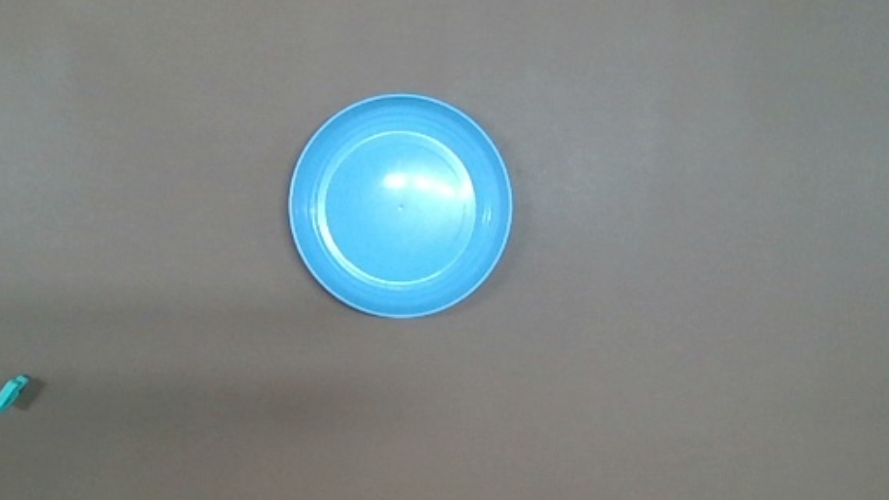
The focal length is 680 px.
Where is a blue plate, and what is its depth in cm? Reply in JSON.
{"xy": [399, 198], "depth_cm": 61.5}
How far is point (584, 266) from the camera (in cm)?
62.9
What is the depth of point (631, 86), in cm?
61.5
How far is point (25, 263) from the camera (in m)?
0.617
